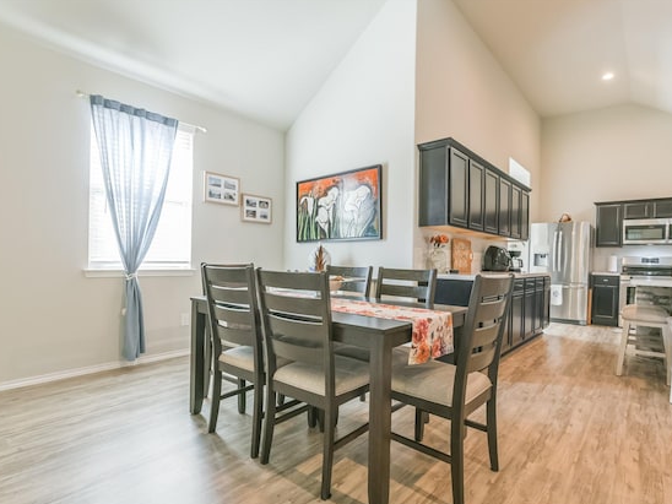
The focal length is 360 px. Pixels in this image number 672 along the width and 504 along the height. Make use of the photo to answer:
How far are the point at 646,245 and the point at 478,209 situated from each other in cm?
389

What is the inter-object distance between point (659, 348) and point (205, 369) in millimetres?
4352

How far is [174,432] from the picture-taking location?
7.26 ft

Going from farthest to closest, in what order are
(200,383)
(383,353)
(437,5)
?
(437,5), (200,383), (383,353)

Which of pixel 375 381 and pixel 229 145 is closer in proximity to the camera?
pixel 375 381

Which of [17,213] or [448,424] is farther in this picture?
[17,213]

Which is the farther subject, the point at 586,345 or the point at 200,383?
the point at 586,345

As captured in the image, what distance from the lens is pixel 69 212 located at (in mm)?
3292

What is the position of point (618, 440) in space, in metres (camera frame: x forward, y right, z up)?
(2.03, 1.66, -1.11)

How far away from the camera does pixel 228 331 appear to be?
208cm

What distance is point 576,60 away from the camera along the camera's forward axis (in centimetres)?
491

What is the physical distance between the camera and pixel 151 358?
3.72m

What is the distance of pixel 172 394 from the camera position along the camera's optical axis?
9.27 ft

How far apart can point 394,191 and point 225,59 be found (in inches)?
86.2

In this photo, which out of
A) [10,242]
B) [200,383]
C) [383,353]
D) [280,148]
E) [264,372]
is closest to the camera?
[383,353]

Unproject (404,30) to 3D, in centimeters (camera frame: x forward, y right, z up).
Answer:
(357, 68, 220)

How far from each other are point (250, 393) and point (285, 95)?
3.39 m

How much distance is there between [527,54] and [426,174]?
9.75ft

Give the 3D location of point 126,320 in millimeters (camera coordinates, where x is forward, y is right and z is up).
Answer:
(3503, -1947, -644)

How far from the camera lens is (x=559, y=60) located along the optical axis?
4949 mm

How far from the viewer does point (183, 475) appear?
1.78 m

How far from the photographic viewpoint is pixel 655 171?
5811 mm

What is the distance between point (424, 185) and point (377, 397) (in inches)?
99.5
